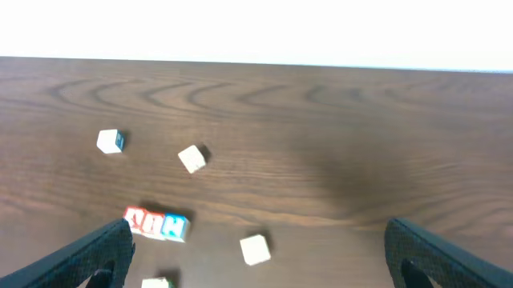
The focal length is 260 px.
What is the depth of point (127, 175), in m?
0.444
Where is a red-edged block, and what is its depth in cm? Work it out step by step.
Position in the image: (154, 218)
Opposite edges: (152, 237), (156, 213)
Size in the image = √((156 - 152)² + (237 - 213)²) = 24 px
Actual size ≈ 3.4 cm
Distance = focal length × actual size / size in the image = 260 × 3.4 / 24 = 36.8 cm
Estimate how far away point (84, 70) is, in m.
0.569
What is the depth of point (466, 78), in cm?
54.9
